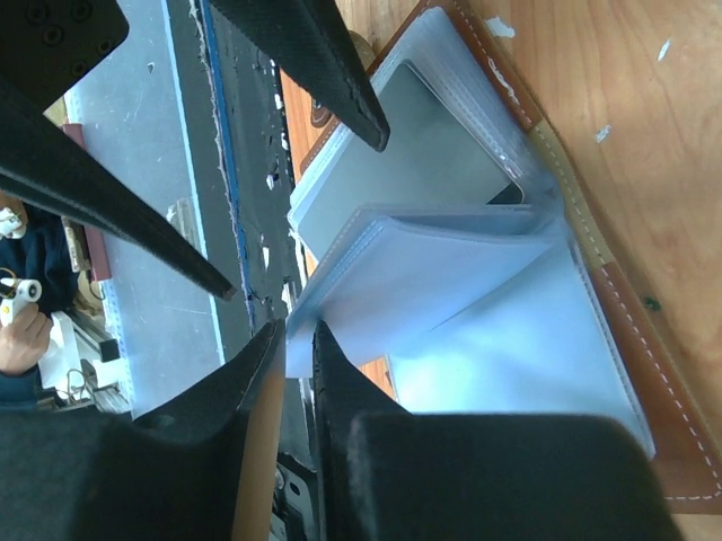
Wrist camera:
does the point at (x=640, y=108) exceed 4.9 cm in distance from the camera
yep
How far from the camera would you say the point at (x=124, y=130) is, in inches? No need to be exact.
17 in
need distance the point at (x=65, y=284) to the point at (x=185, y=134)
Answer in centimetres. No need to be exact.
73 cm
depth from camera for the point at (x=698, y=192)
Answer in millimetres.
116 mm
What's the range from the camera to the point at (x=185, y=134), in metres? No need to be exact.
0.33 m
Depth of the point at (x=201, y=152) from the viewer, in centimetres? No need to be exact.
31 cm
